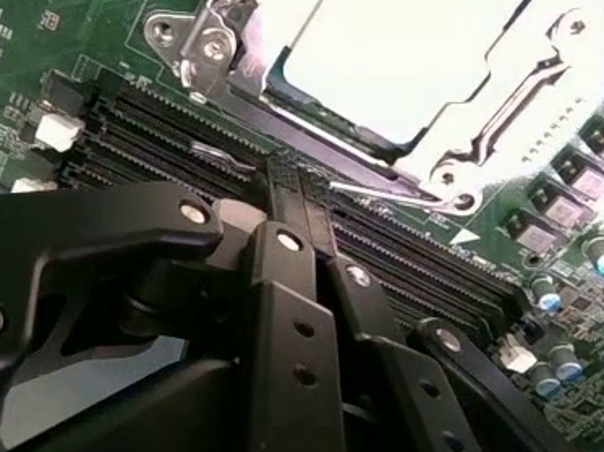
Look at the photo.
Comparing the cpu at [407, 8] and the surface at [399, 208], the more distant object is the surface at [399, 208].
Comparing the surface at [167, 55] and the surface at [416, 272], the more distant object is the surface at [416, 272].
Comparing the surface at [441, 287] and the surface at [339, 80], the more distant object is the surface at [441, 287].
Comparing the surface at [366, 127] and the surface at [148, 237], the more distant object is the surface at [366, 127].
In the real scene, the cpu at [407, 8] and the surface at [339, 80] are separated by 2.2 cm, point to point.
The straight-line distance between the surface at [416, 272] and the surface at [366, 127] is 5.4 cm.
